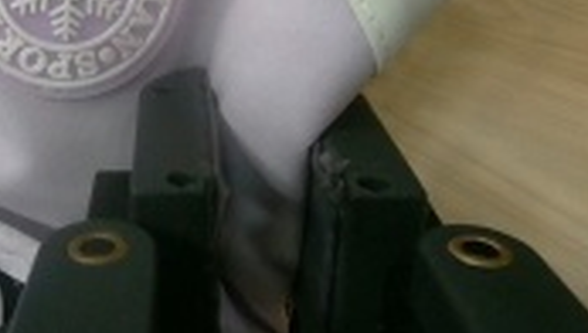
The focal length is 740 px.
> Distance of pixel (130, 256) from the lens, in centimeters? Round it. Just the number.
7
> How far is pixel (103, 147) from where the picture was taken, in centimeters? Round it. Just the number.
10
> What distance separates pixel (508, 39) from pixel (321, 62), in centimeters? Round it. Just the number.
23
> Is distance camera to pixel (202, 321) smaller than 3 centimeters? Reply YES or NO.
NO
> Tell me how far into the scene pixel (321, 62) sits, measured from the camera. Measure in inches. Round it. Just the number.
3
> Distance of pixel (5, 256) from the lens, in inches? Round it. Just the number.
4
